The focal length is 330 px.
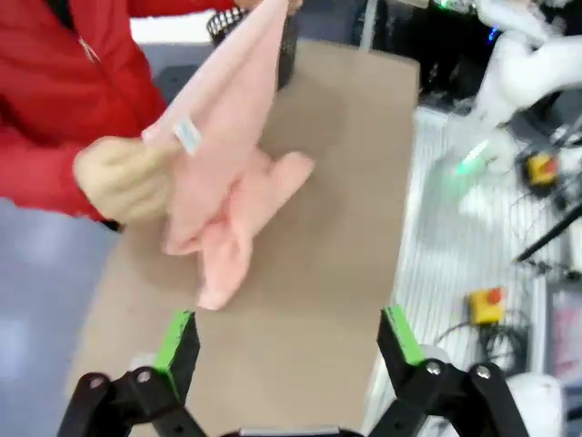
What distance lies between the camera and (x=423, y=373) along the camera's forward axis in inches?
3.99

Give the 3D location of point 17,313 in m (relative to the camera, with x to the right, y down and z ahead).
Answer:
(-1.739, 0.573, 1.533)

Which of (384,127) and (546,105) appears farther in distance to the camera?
(546,105)

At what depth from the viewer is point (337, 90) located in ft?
2.803

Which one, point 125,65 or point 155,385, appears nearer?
point 155,385

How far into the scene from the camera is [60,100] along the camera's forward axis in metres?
0.485

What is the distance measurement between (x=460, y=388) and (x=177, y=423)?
9.5cm

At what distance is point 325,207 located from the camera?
69.8 cm

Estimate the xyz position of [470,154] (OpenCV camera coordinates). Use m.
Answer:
(0.537, -0.206, 0.867)

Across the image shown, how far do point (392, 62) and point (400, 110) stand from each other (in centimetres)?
22.3

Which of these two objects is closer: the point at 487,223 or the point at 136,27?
the point at 487,223

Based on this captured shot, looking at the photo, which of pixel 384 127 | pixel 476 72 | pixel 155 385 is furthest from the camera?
pixel 476 72

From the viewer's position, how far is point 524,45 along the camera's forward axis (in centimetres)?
59.1

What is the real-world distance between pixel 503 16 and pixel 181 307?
2.029 m

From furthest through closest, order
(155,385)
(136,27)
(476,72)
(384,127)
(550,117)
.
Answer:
(476,72), (550,117), (136,27), (384,127), (155,385)

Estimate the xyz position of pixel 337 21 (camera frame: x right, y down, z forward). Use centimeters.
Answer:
(38.3, -161.9, 228.4)

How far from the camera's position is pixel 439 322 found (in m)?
0.714

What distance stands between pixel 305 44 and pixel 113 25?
24.97 inches

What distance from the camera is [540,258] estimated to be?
2.484 feet

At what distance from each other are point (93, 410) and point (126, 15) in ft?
2.441

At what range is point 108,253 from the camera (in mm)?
1653

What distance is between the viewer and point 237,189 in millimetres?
629

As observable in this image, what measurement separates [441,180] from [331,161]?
1.209 feet
